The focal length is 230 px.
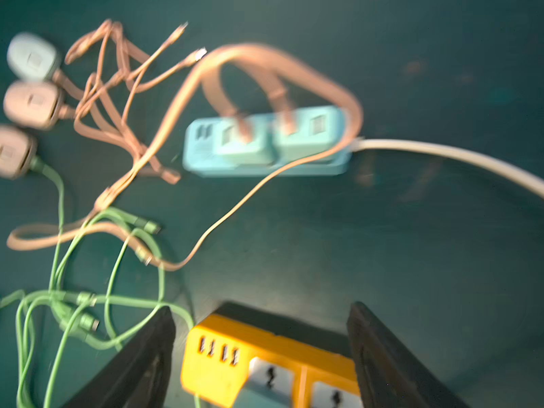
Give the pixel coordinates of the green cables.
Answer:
(4, 298)

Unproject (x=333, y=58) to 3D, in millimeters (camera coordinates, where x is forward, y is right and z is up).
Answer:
(241, 64, 144)

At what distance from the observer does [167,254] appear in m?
0.255

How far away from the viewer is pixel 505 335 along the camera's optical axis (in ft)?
0.610

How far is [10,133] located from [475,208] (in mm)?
571

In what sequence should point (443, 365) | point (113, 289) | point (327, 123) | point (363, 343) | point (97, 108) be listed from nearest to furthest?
point (363, 343) < point (327, 123) < point (443, 365) < point (113, 289) < point (97, 108)

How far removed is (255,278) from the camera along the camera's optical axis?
9.01 inches

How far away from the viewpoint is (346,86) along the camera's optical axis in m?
0.234

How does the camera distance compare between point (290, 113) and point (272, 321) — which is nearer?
point (290, 113)

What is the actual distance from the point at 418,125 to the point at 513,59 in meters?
0.089

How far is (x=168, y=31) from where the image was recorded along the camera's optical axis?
299 mm

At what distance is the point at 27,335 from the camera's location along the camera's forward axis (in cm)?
28.7

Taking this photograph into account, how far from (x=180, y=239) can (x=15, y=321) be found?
278mm

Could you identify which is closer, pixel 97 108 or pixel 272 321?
pixel 272 321

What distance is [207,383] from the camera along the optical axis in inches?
7.58

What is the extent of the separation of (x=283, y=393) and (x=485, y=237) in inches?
7.57

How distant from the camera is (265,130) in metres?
0.167

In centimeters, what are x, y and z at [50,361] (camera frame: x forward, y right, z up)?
(27.4, -27.6, -18.3)
